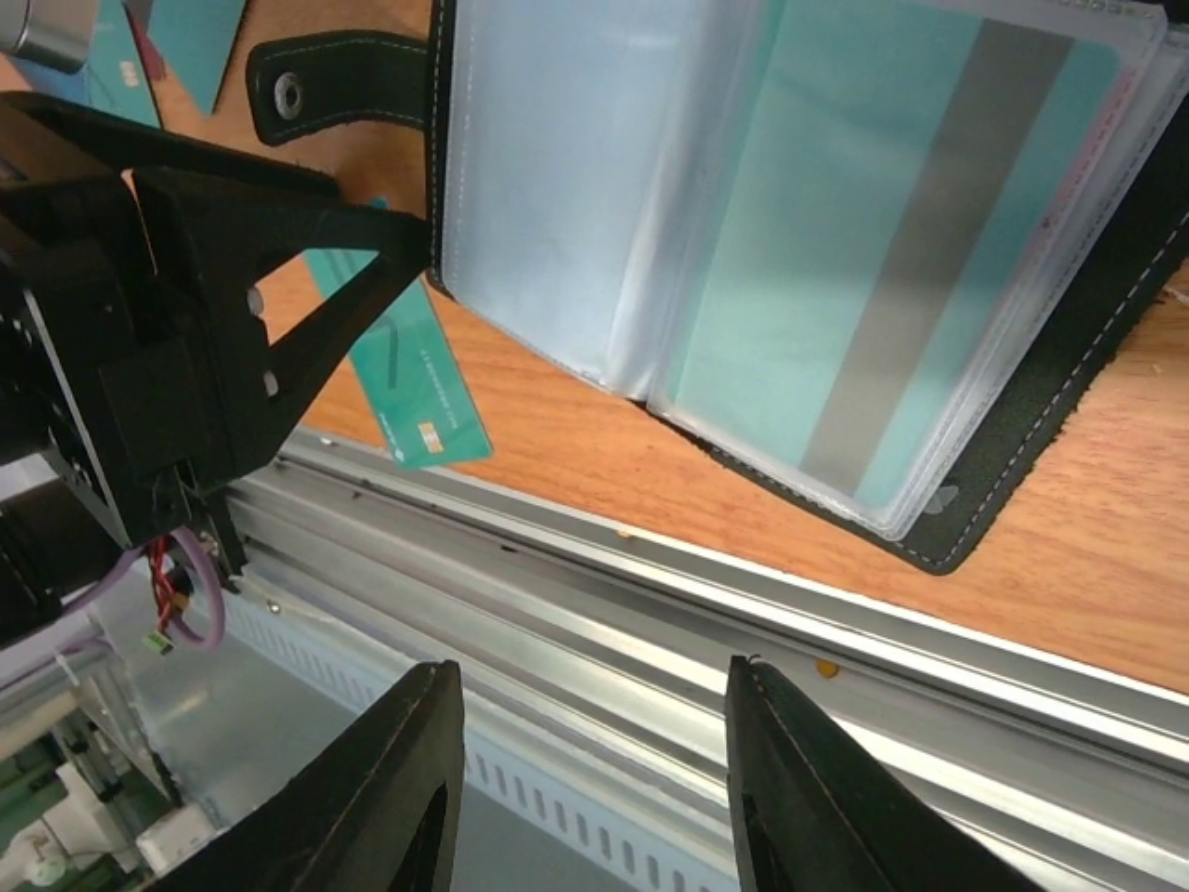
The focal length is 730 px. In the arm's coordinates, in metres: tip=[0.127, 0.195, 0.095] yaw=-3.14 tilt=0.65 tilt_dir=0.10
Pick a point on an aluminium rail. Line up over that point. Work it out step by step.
Aluminium rail: pixel (614, 595)
Going straight down, the gripper lands at: (825, 457)
Offset right in the picture ≈ -0.067 m
Offset up in the picture ≈ -0.086 m
Picture right, in the arm's axes = (cos(yaw), sin(yaw)) = (cos(-3.14), sin(-3.14)) = (-1.000, -0.002)
Picture up, in the arm's axes = (-sin(yaw), cos(yaw)) = (0.002, -1.000)
Move = offset right * picture right + offset up * picture up = -0.067 * (-1.000, -0.002) + (-0.086) * (0.002, -1.000) = (0.067, 0.086) m
New position = tip + move = (0.127, 0.195) + (0.067, 0.086) = (0.194, 0.281) m
Distance to move = sqrt(0.067^2 + 0.086^2) = 0.109 m
Lined up before the move (within 0.02 m)? 0.109 >= 0.02, so no
